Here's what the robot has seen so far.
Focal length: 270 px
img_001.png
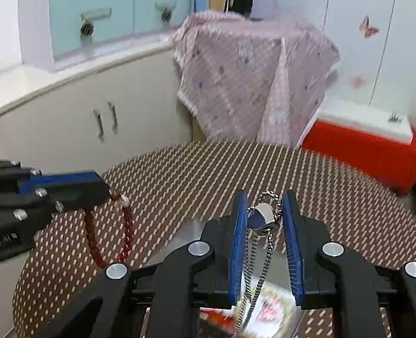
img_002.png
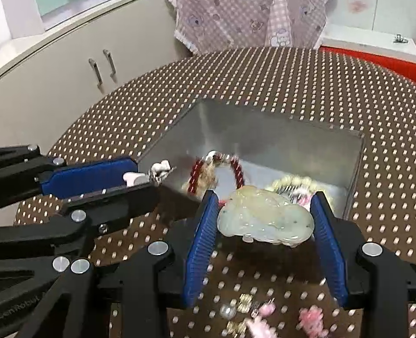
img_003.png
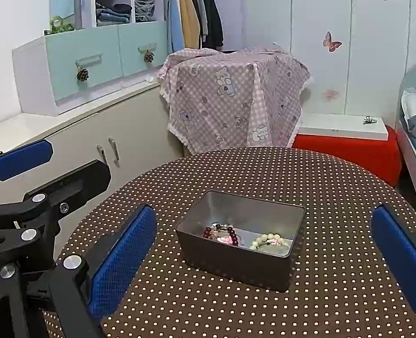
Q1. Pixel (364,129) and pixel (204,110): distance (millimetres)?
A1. ~913 mm

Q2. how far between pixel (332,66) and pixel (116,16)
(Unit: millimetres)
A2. ~1301 mm

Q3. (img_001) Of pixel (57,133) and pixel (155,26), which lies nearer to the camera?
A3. pixel (57,133)

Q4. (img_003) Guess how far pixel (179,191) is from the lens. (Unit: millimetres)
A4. ~508 mm

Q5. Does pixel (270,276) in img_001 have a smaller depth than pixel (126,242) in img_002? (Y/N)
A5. N

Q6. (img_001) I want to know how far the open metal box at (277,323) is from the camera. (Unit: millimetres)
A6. ~236 mm

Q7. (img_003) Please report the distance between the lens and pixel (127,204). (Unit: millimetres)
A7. ~482 mm

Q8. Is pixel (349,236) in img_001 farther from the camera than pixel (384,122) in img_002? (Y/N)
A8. Y

